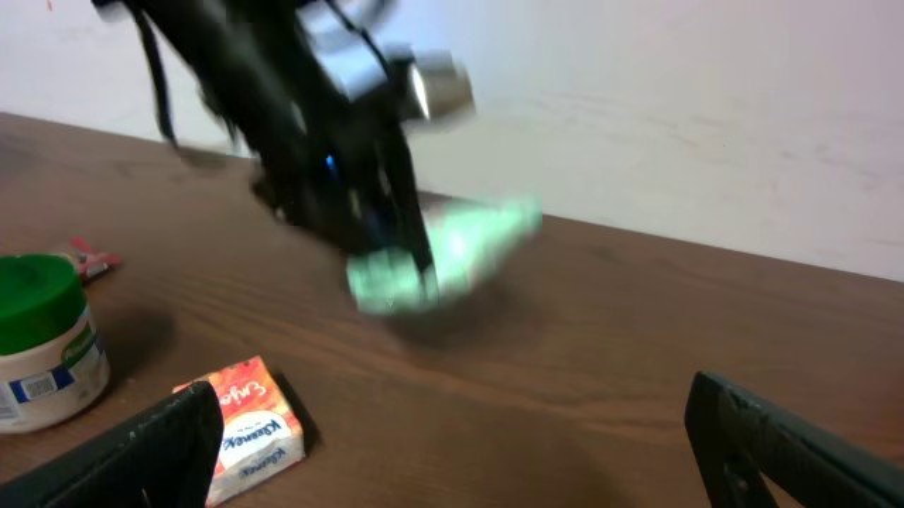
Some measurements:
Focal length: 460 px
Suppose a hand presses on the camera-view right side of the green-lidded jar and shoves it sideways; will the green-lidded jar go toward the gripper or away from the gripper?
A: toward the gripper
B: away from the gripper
B
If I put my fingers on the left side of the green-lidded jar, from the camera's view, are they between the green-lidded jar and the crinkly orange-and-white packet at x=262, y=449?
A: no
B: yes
A
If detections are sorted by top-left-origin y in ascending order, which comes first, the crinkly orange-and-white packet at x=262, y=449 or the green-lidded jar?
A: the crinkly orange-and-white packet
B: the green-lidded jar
B
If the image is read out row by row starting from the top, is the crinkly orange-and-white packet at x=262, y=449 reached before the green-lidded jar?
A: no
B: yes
A
